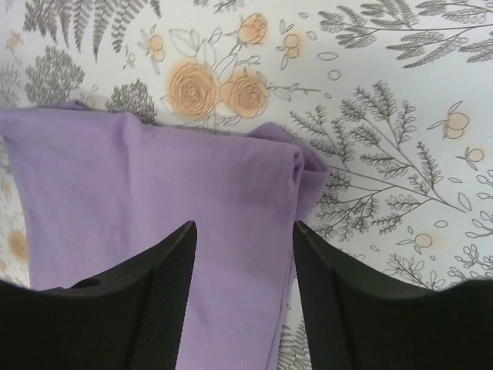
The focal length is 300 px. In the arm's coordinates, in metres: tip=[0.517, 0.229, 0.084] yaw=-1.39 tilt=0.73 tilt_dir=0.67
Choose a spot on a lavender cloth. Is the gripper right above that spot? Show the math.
Lavender cloth: at (108, 183)
Where the gripper would land: (269, 206)
Error right in the picture ≈ -0.130 m
Error up in the picture ≈ 0.003 m
Picture right, in the arm's axes = (cos(yaw), sin(yaw)) = (cos(-1.39), sin(-1.39)) = (0.180, -0.984)
Picture up, in the arm's axes = (-sin(yaw), cos(yaw)) = (0.984, 0.180)
Move = error right · picture right + error up · picture up = -0.130 · (0.180, -0.984) + 0.003 · (0.984, 0.180) = (-0.020, 0.128) m
Target = tip + move = (0.517, 0.229) + (-0.020, 0.128) = (0.497, 0.357) m
Distance to move = √((-0.020)² + 0.128²) = 0.130 m
Lined up (within 0.02 m)? 0.130 ≥ 0.02, so no
